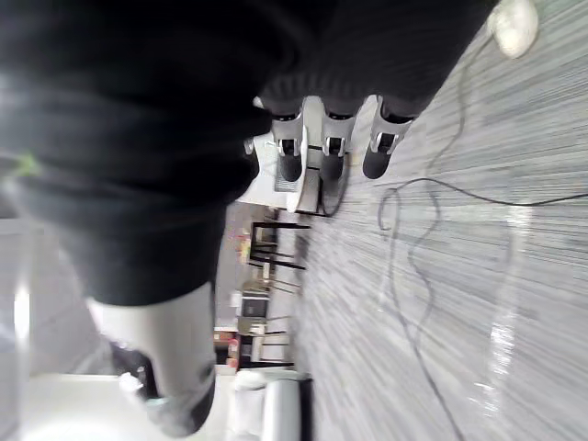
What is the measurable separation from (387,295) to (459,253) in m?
0.467

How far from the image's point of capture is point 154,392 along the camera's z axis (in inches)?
3.36

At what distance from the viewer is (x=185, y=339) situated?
8.0cm

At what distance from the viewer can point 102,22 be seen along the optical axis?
4.0cm

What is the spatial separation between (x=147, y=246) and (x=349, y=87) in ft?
0.208

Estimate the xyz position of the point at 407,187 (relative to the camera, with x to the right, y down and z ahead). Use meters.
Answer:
(0.547, -0.195, 1.256)

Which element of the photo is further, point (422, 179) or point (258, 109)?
point (422, 179)

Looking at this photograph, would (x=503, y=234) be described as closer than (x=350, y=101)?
No

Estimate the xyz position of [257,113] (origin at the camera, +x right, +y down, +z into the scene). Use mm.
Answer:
(-6, -26, 61)

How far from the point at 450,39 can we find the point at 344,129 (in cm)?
8.0

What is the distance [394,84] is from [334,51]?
0.022 metres

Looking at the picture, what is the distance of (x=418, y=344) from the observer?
3.574 ft

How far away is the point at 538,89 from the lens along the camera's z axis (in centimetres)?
73.3

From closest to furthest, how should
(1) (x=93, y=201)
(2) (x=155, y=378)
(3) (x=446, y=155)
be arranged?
(1) (x=93, y=201) < (2) (x=155, y=378) < (3) (x=446, y=155)

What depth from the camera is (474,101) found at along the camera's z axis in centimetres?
93.4

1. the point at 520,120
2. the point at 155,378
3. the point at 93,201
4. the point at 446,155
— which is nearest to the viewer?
the point at 93,201

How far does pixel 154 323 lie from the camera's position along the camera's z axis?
0.240 ft

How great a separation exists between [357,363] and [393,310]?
489 millimetres

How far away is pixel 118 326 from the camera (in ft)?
0.238

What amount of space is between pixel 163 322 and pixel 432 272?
45.27 inches

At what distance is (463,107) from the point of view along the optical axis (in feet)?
3.205

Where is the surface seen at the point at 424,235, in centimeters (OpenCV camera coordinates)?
(55.5, 1.9, 111.5)

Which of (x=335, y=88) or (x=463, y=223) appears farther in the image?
(x=463, y=223)
